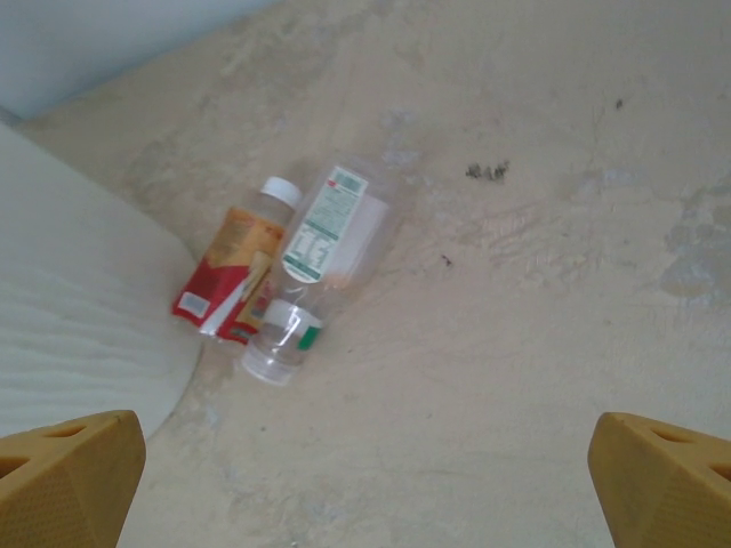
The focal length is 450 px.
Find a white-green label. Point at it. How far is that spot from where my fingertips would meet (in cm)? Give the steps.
Where the fingertips would meet: pixel (366, 433), depth ≈ 9.4 cm
White-green label: pixel (311, 250), depth ≈ 29.0 cm
Forward = object depth - fingertip depth = 29.0 - 9.4 = 19.6 cm
Right of the fingertips ≈ -3.4 cm
Down from the fingertips ≈ -4.7 cm
Straight-line distance = √(forward² + right² + down²) = √(19.6² + (-3.4)² + (-4.7)²) = 20.4 cm
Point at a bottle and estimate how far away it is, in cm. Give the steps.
Location: (346, 222)
Opposite edges: (260, 378), (375, 166)
Size in the image = √((375 - 260)² + (378 - 166)²) = 241 px
Real size ≈ 16.1 cm
Distance from the camera = focal length × real size / size in the image = 450 × 16.1 / 241 = 30.1 cm
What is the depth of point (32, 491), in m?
0.065
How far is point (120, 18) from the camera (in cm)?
47.2
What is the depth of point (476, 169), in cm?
33.6
